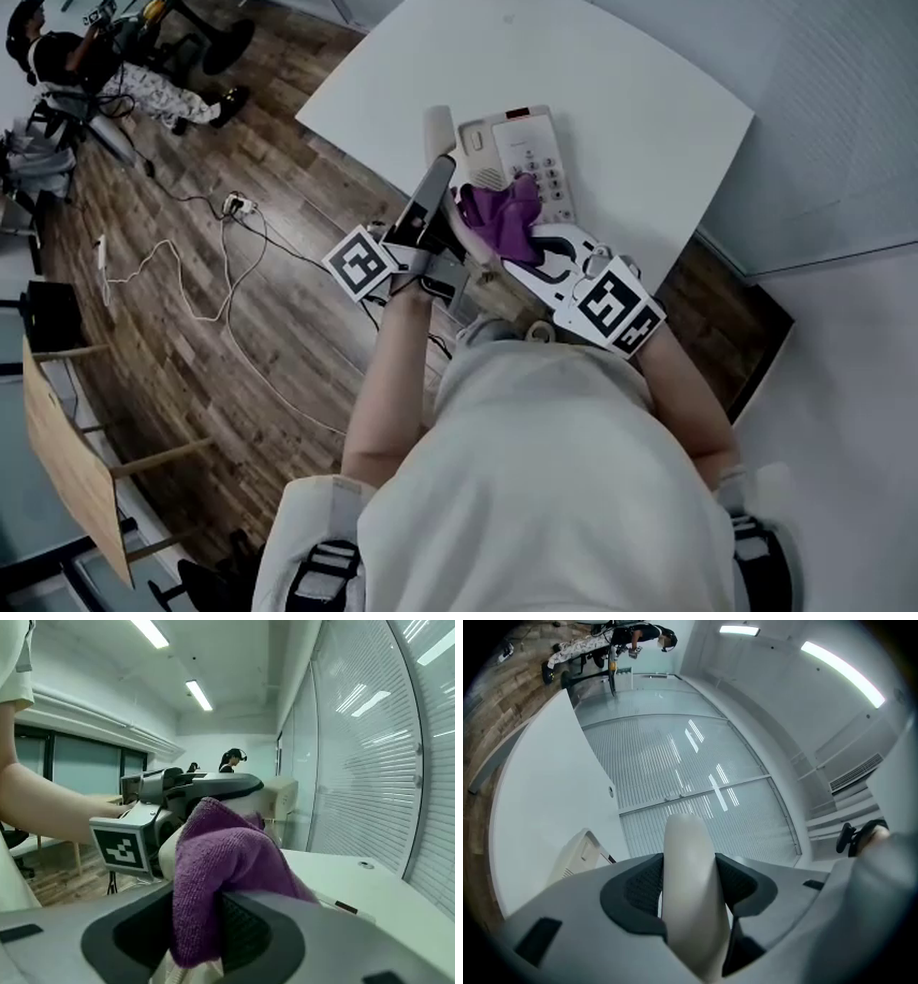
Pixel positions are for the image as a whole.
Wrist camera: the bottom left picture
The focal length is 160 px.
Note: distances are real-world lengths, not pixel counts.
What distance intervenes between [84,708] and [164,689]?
2315 millimetres

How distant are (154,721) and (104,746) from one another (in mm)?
1555

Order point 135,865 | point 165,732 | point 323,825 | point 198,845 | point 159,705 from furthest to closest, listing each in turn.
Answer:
1. point 165,732
2. point 159,705
3. point 323,825
4. point 135,865
5. point 198,845

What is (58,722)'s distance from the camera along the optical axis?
4.691ft

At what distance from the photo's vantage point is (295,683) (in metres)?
1.989

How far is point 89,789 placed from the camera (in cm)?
254.2

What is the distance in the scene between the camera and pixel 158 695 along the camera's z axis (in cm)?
355.5

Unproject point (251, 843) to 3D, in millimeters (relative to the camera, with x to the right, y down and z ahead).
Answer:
(16, 26, 103)

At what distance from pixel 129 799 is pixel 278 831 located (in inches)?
133.21

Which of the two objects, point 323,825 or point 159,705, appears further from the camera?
point 159,705

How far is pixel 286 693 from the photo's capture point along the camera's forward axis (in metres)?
2.680

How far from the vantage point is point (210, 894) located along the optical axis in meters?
0.085

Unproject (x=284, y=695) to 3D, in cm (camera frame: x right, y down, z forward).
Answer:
(120.4, -206.7, 287.5)

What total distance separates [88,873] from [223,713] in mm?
4994

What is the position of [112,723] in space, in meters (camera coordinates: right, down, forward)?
(-2.025, -1.443, 2.275)

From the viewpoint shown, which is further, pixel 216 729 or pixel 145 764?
pixel 216 729

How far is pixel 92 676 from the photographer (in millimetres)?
1745

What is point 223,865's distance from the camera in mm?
90

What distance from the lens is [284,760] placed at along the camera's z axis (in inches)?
132.14

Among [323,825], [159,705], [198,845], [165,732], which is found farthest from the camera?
[165,732]

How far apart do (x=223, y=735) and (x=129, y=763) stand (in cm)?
278.5

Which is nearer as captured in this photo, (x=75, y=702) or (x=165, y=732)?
(x=75, y=702)

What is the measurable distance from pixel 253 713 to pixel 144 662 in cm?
314.0
